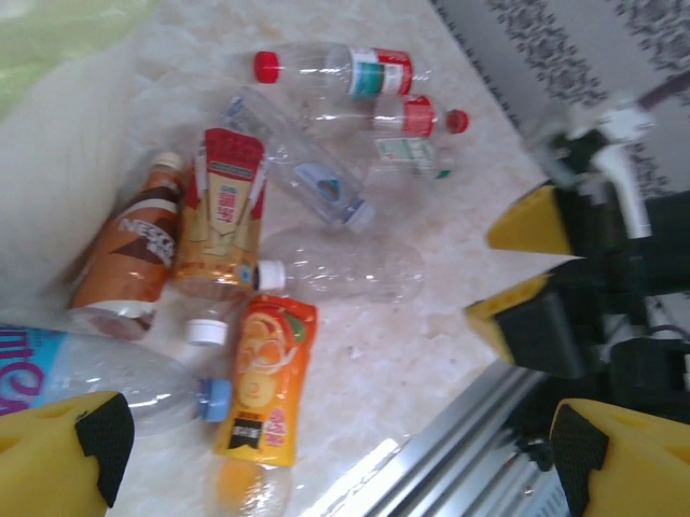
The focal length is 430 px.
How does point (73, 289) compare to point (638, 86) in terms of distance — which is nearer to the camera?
point (73, 289)

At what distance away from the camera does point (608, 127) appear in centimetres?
20.3

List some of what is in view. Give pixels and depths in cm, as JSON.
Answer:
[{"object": "brown-labelled bottle", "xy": [140, 232], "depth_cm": 31.1}]

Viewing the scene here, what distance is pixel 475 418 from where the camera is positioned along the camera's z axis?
0.46m

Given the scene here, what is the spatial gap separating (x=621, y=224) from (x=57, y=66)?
26.1 centimetres

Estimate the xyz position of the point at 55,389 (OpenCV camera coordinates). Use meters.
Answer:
(-0.167, 0.075, 0.248)

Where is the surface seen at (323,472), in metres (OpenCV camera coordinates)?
(-0.012, 0.183, 0.366)

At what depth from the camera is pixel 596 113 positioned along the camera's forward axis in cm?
20.4

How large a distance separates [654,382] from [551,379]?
12.1 cm

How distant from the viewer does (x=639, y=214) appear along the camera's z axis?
0.23 m

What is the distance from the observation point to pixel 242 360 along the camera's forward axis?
32.6 centimetres

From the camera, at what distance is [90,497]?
0.08 meters

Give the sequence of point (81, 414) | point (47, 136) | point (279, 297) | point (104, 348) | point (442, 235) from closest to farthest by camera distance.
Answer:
1. point (81, 414)
2. point (47, 136)
3. point (104, 348)
4. point (279, 297)
5. point (442, 235)

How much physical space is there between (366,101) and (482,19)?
1.249 feet

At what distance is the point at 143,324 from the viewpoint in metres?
0.30

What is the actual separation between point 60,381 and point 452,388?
359 mm

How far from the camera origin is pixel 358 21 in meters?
0.60

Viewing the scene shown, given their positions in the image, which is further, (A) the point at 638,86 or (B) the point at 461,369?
(A) the point at 638,86
